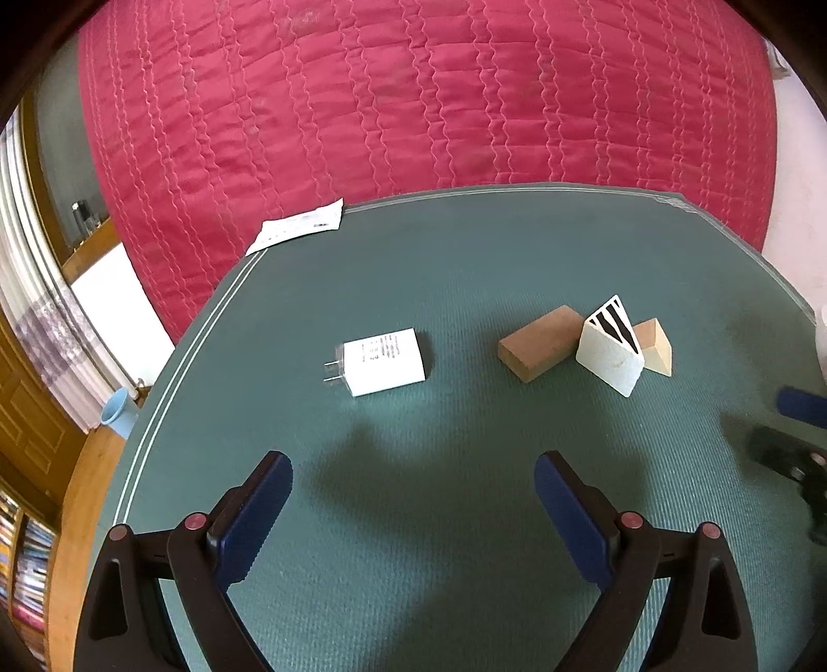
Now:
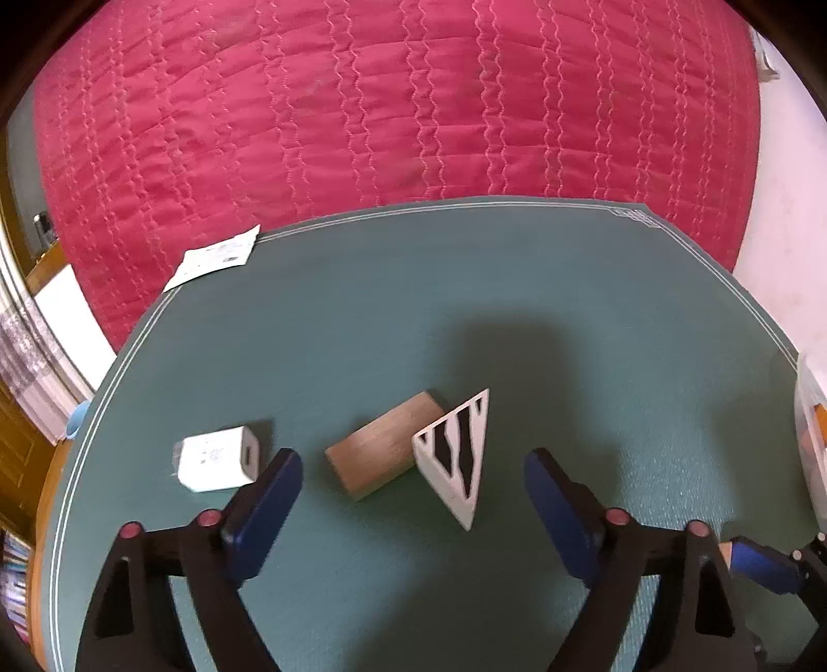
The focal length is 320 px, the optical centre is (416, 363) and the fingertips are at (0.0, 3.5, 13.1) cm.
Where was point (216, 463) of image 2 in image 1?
[391, 358]
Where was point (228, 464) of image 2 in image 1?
[405, 360]
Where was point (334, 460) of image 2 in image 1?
[510, 347]
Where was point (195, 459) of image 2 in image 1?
[364, 358]
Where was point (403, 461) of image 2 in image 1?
[564, 348]
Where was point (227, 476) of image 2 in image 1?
[403, 373]
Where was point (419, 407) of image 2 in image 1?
[566, 314]
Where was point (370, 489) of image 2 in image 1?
[539, 371]
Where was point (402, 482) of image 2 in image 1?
[560, 368]
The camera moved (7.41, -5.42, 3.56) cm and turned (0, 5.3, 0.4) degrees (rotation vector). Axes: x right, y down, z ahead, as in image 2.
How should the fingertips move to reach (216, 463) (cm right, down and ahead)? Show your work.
In image 1: (391, 358)
Lens distortion: too large to triangulate
Depth by eye ≈ 13.6 cm
Right of the camera ≈ -10.3 cm
Down from the camera ≈ 5.2 cm
Offset = (right, down, depth) − fingertips = (-10.3, 5.2, 13.6) − (0.0, 3.5, 13.1) = (-10.3, 1.7, 0.5) cm
Between the fingers? no
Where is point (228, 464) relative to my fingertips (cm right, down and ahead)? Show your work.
In image 1: (405, 360)
Lens distortion: too large to triangulate
Depth by eye ≈ 13.6 cm
Right of the camera ≈ -9.5 cm
Down from the camera ≈ 5.1 cm
Offset = (right, down, depth) − fingertips = (-9.5, 5.1, 13.6) − (0.0, 3.5, 13.1) = (-9.5, 1.6, 0.5) cm
Between the fingers? no
